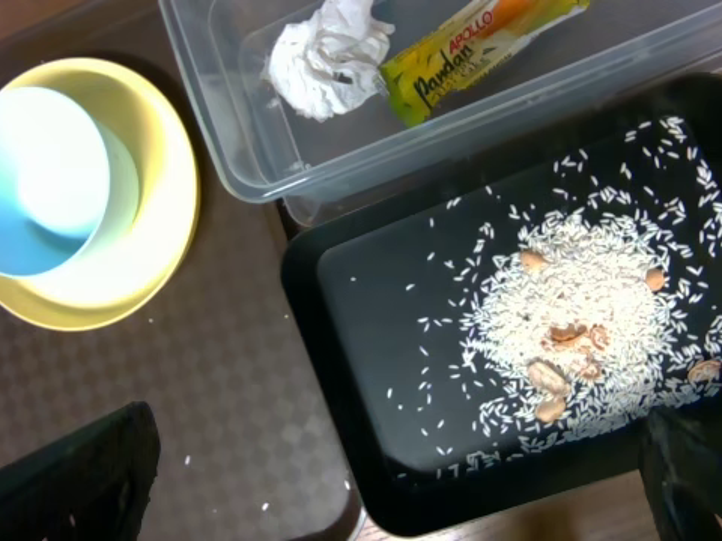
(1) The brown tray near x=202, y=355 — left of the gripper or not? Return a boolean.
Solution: true
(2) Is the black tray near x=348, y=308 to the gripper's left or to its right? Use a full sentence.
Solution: Measured against the claw, the black tray near x=348, y=308 lies left.
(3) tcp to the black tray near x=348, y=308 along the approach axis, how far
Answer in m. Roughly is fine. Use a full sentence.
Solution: Along the gripper's pointing direction, the black tray near x=348, y=308 lies ahead of the fingertips by 0.21 m.
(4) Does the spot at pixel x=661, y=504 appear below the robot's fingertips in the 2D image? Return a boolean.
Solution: True.
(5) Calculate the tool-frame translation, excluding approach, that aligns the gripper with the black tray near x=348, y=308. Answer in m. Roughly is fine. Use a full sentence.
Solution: To line the gripper up with the black tray near x=348, y=308 in its own frame, it should move 0.03 m to the left and 0.09 m down.
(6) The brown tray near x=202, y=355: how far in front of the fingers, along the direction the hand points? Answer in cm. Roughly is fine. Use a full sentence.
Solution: Looking down the gripper's axis, the fingertips are behind the brown tray near x=202, y=355 by 21 cm.
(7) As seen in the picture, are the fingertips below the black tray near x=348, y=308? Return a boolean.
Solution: True.
